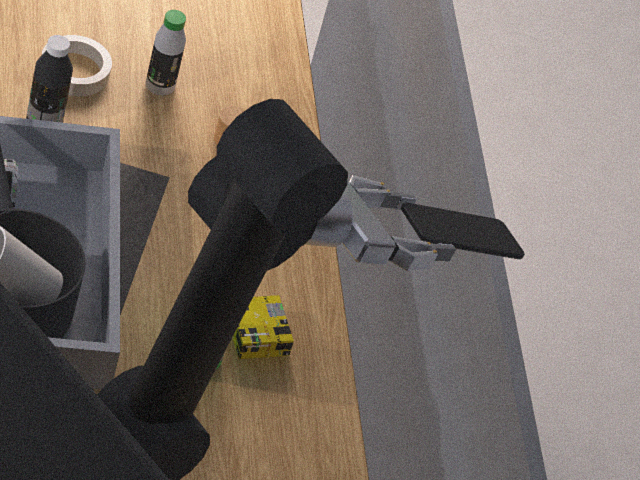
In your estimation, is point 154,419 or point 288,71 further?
point 288,71

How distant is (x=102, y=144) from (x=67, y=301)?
0.322m

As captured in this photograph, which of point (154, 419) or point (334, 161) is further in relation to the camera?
point (154, 419)

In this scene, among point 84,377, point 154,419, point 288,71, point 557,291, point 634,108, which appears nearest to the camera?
point 154,419

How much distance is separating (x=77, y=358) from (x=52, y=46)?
478 mm

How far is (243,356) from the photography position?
351.8cm

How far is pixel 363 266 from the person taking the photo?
4067 mm

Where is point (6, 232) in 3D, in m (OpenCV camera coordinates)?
(-0.393, -0.009, 3.375)

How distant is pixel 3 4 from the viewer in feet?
12.771

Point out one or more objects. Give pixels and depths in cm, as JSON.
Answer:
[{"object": "box", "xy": [263, 330], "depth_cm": 352.2}]

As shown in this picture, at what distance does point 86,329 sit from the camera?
349.8cm

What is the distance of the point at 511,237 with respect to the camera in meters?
3.323

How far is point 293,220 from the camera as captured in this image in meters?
2.928

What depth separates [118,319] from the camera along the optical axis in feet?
11.236

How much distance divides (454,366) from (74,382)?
0.804m

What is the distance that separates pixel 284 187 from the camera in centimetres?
287.8

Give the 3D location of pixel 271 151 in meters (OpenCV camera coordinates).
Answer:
(-0.052, -0.095, 2.896)

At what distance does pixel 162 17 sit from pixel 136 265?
1.640 feet
